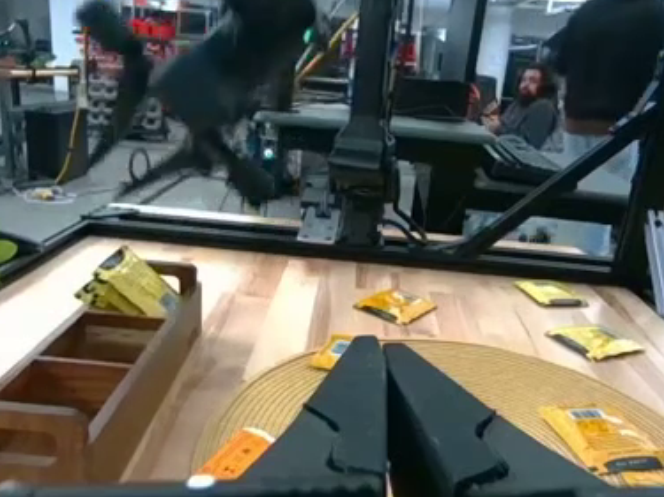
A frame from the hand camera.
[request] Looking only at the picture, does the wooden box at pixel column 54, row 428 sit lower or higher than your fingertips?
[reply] lower
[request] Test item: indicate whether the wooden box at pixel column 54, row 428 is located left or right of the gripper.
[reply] left
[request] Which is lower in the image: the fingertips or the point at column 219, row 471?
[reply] the point at column 219, row 471
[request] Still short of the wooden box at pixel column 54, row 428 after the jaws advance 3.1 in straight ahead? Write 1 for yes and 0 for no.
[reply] 1
